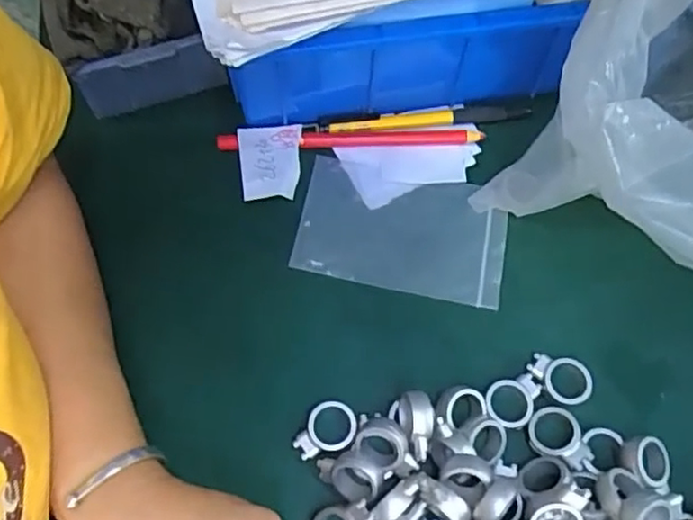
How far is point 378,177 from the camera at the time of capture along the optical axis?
407 millimetres

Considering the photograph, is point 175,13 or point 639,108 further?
point 175,13

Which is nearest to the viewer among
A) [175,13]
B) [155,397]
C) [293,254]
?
[155,397]

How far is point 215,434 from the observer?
0.34 metres

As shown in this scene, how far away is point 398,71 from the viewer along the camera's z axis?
0.43 m

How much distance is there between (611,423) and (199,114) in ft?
1.04

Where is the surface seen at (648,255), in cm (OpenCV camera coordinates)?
(18.6, -0.3, 39.3)

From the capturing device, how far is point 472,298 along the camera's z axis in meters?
0.37

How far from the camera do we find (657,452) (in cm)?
33.0

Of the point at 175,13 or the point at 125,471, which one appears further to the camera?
the point at 175,13

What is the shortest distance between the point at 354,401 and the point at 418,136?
17.9cm

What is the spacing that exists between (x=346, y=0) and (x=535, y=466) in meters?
0.26

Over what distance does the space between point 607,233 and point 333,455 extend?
0.21m

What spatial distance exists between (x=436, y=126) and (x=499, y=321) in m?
0.14

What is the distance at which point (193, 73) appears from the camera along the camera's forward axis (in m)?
0.41

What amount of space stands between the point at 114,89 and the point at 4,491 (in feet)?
0.82

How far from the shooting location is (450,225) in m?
0.39

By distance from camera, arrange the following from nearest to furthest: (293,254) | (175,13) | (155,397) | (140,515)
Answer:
(140,515)
(155,397)
(293,254)
(175,13)

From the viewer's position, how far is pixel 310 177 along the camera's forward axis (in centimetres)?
40.9

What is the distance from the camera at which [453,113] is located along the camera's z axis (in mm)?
422

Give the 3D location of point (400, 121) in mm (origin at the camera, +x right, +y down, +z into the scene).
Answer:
(36, -91, 418)

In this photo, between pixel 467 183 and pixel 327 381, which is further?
pixel 467 183

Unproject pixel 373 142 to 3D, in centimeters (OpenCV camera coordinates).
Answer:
(1.7, -7.7, 41.8)
